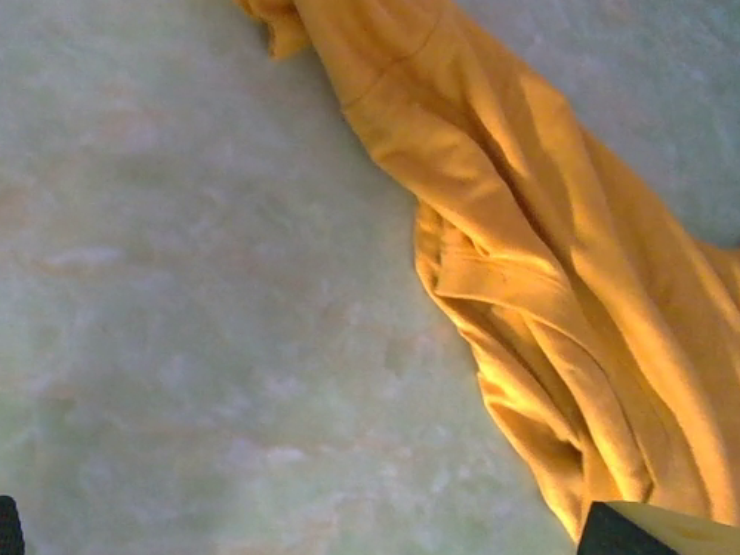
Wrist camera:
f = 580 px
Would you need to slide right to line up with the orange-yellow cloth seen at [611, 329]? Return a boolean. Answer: True
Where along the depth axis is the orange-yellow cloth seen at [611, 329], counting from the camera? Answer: 30.8 cm.
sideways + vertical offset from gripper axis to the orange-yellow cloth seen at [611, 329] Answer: 16.6 cm to the right, 8.6 cm down.
